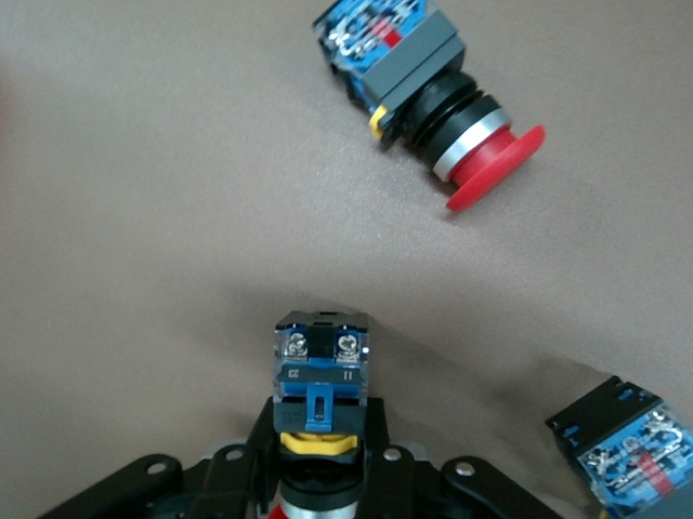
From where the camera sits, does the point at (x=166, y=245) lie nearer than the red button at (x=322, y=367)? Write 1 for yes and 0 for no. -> 0
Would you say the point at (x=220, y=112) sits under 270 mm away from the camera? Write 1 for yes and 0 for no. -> 1
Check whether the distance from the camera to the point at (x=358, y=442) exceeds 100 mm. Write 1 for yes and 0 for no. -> 1
